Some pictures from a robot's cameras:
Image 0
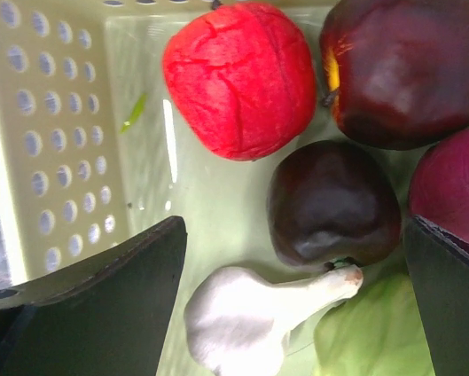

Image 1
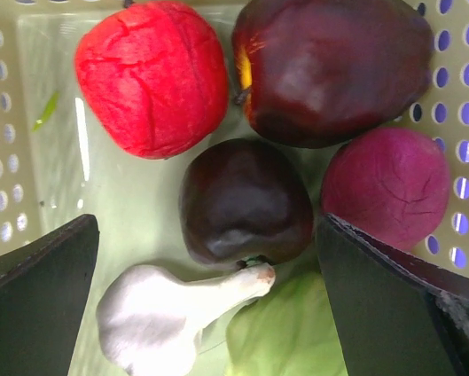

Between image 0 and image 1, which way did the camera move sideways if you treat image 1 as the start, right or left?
left
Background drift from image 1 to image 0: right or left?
right
